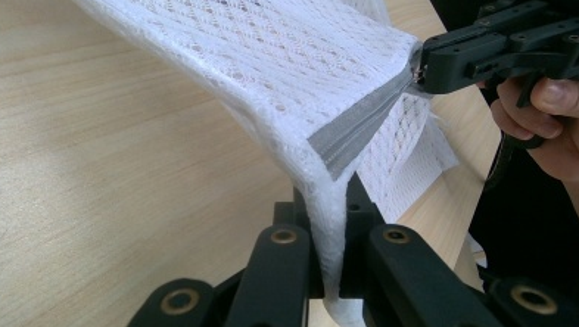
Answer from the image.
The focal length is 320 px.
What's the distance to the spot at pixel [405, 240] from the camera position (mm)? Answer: 69 millimetres.
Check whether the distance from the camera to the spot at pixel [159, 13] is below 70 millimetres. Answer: No.
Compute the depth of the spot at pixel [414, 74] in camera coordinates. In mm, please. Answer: 172 millimetres.
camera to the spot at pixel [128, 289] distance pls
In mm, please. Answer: 112 millimetres.
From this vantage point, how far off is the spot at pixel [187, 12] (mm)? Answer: 145 millimetres.
